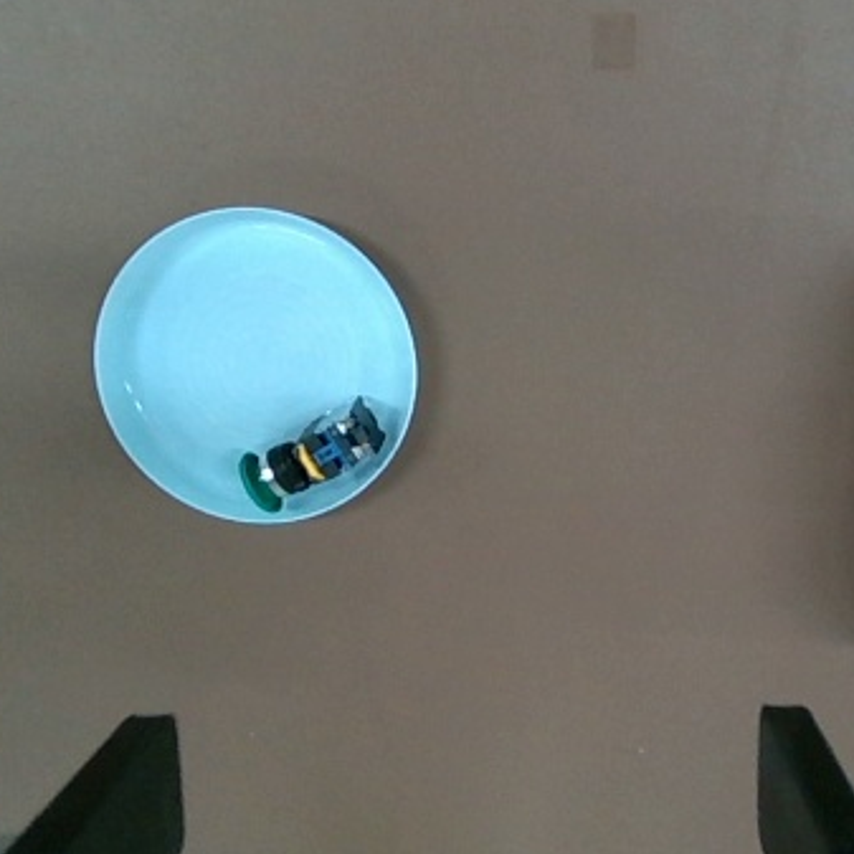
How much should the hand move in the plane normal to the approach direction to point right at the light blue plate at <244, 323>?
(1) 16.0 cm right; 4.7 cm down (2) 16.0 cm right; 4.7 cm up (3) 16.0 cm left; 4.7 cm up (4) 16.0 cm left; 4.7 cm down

3

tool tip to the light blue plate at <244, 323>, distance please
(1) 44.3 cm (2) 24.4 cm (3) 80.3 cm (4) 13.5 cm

1

